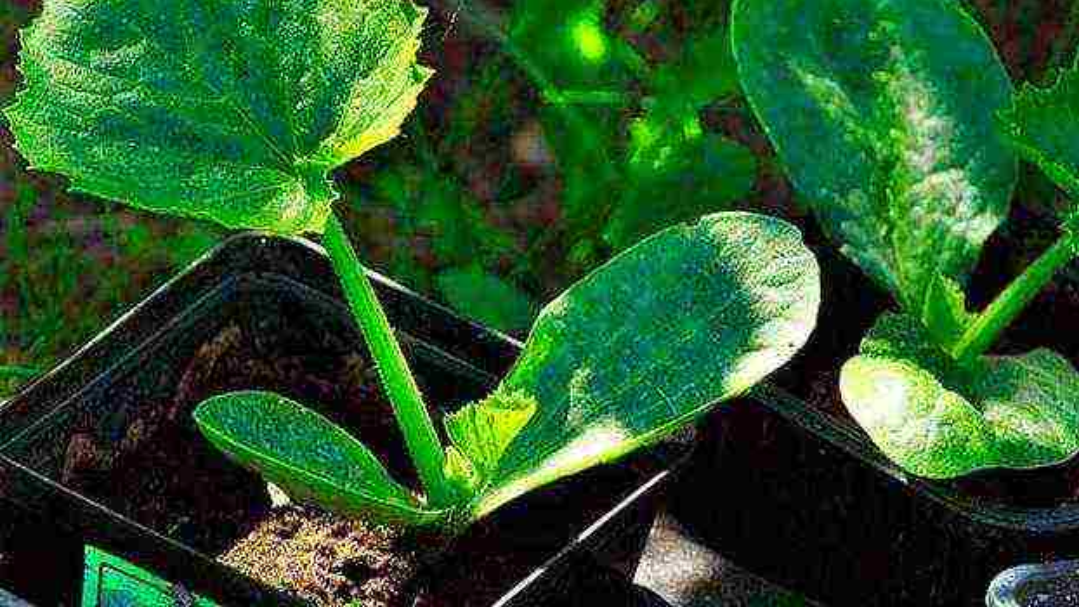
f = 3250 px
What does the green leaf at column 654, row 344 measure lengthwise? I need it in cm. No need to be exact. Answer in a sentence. The physical length of the green leaf at column 654, row 344 comes to roughly 7 centimeters.
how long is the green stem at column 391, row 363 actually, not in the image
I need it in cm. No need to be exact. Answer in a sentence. The longest side of the green stem at column 391, row 363 is approximately 5 centimeters.
